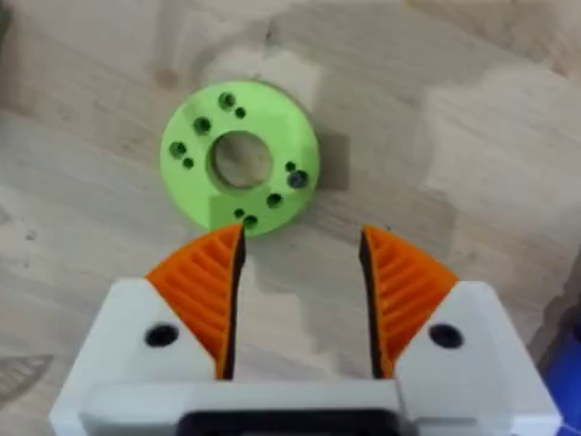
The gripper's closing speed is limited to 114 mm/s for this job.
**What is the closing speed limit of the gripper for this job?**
The closing speed limit is 114 mm/s.

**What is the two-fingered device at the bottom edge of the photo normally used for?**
Grasping and moving objects

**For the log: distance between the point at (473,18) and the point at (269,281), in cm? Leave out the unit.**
19.6

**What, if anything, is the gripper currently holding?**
The gripper is not holding anything.

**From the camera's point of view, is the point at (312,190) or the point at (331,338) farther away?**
point at (331,338)

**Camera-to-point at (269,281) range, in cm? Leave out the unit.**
29.2

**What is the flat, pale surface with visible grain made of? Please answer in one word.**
Wood

